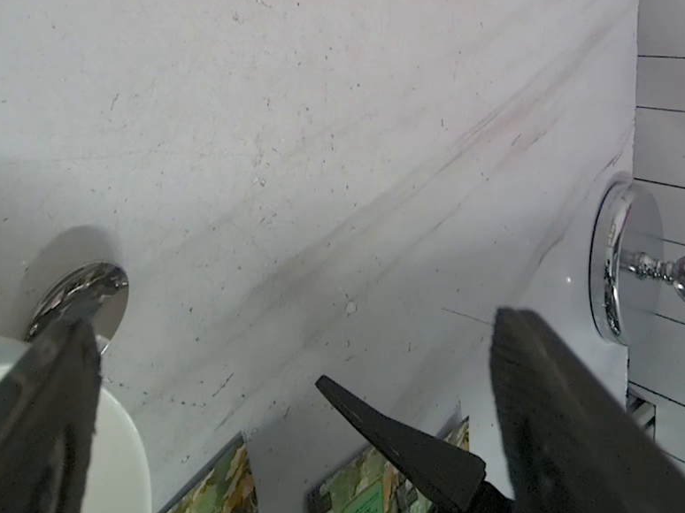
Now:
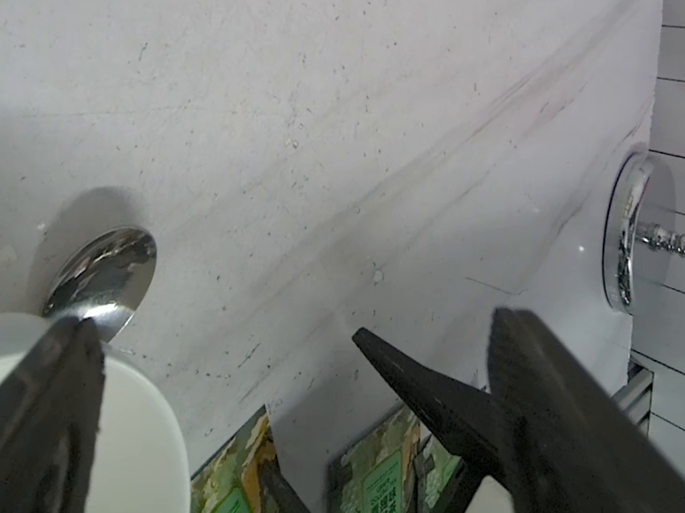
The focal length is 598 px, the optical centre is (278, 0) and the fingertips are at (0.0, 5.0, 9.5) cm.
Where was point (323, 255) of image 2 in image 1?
[294, 287]
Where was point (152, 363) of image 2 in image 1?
[128, 392]
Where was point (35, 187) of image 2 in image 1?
[17, 227]
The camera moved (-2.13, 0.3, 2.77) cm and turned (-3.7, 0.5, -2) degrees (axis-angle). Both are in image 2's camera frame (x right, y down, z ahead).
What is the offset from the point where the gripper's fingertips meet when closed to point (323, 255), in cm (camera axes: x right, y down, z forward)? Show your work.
In image 1: (294, 287)
Lens distortion: small
Corrected for the turn = (294, 287) rotated by (3.7, -0.5, 2) degrees = (279, 241)
Disparity in x = 279 - 323 = -44 px
Pixels from centre = 279 - 278 = 1 px
Depth = (focal length · move right - pixels from centre · move ahead) / disparity = (598 · (-2.13) - 1 · 2.77) / (-44) = (-1273.74 - 2.77) / (-44) = -1276.51 / (-44) = 29.0 cm
Right of the camera ≈ 2.2 cm
Down from the camera ≈ 11.6 cm
Offset = (right, down, depth) - fingertips = (2.2, 11.6, 29.0) - (0.0, 5.0, 9.5) = (2.2, 6.6, 19.5) cm
Between the fingers? no
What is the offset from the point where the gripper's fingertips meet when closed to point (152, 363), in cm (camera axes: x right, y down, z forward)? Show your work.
In image 1: (128, 392)
Lens distortion: small
Corrected for the turn = (128, 392) rotated by (3.7, -0.5, 2) degrees = (116, 335)
Disparity in x = 116 - 152 = -36 px
Pixels from centre = 116 - 278 = -162 px
Depth = (focal length · move right - pixels from centre · move ahead) / disparity = (598 · (-2.13) - (-162) · 2.77) / (-36) = (-1273.74 - (-448.74)) / (-36) = -825 / (-36) = 22.9 cm
Right of the camera ≈ -4.8 cm
Down from the camera ≈ 13.1 cm
Offset = (right, down, depth) - fingertips = (-4.8, 13.1, 22.9) - (0.0, 5.0, 9.5) = (-4.8, 8.1, 13.4) cm
Between the fingers? no
